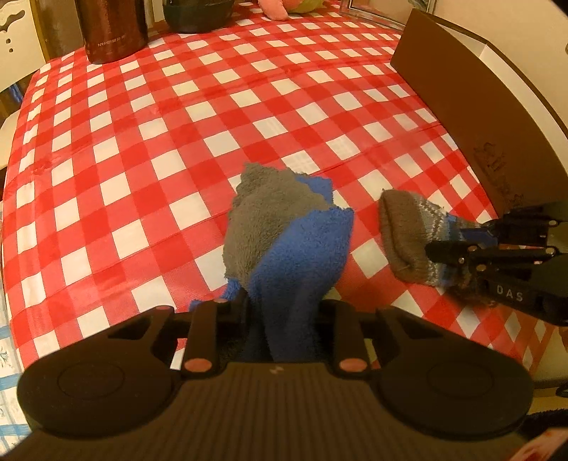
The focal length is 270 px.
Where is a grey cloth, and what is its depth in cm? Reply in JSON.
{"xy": [271, 197], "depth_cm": 17.2}
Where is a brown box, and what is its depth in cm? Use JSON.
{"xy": [478, 80], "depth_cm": 21.0}
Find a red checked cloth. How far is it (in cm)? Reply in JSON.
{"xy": [129, 157], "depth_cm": 22.0}
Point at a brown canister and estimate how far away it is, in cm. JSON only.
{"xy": [113, 26], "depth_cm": 24.7}
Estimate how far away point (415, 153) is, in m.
0.263
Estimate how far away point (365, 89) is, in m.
0.305
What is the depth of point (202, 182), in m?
0.217
